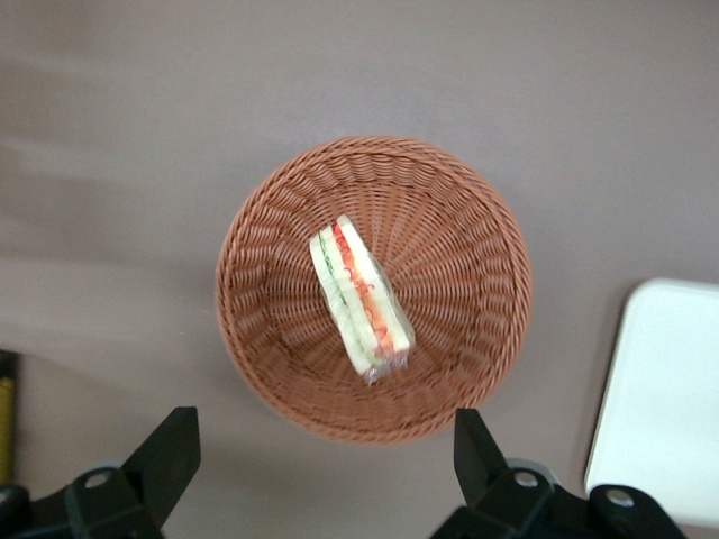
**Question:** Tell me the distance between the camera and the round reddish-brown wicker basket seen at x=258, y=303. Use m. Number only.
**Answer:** 0.441

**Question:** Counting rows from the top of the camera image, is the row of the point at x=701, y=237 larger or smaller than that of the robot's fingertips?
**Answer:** smaller

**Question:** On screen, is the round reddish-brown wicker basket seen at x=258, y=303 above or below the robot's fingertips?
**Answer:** above

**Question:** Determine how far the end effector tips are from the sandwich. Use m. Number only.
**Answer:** 0.199

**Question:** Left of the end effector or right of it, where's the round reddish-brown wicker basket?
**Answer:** left

